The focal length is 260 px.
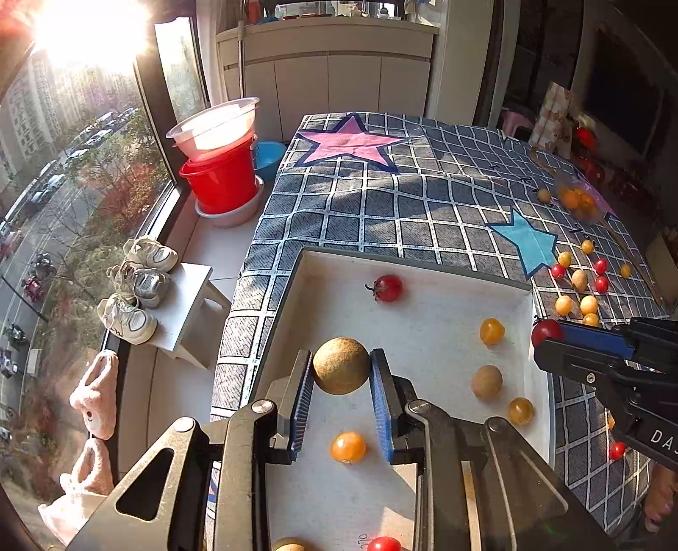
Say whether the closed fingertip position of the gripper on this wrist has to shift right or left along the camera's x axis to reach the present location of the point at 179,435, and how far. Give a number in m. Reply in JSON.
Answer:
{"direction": "left", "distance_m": 0.049}

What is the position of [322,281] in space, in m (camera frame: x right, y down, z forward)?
(-0.016, -0.007, 0.222)

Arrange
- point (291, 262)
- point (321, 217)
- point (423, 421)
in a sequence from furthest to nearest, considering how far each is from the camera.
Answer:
point (321, 217) → point (291, 262) → point (423, 421)

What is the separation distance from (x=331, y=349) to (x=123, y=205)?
3.591 feet

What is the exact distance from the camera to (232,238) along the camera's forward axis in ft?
3.42

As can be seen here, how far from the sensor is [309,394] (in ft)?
0.34

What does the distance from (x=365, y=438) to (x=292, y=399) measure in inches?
3.88

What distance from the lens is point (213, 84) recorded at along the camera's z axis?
1.00 m

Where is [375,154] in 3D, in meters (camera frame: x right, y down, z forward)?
(0.054, -0.215, 0.373)

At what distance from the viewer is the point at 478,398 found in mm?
167

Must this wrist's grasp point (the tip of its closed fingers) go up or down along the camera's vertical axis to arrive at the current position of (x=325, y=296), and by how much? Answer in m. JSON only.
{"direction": "up", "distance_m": 0.029}

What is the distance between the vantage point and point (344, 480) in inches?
5.39

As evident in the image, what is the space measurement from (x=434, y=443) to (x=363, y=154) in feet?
1.31

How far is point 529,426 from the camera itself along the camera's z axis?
0.14 m

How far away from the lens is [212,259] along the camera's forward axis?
982 mm

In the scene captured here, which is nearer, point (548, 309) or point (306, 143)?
point (548, 309)

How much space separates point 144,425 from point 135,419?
0.05 metres

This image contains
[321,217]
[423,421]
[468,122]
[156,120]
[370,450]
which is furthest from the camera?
[468,122]

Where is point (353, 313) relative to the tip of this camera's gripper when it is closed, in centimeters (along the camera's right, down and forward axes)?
(1.0, -1.5, 8.0)

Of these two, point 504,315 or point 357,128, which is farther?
point 357,128

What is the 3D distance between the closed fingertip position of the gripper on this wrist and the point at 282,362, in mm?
65

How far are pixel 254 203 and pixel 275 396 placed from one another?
1101mm

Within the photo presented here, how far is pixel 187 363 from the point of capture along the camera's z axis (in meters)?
0.73

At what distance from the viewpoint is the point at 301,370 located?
102mm

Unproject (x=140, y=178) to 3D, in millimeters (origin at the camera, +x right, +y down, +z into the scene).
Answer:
(-847, -468, 787)

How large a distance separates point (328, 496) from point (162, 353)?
87.2 centimetres
